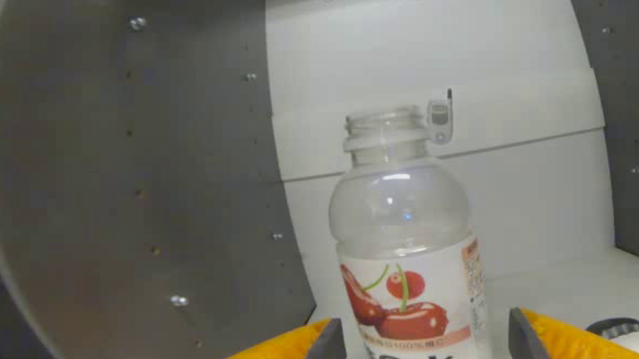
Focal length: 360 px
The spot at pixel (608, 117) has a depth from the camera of 0.306 m.
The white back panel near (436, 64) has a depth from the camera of 0.366 m.
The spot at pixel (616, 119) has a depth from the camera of 0.291 m.
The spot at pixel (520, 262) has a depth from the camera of 0.364 m.
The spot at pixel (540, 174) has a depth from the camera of 0.349 m.
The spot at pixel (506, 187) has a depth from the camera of 0.359 m.
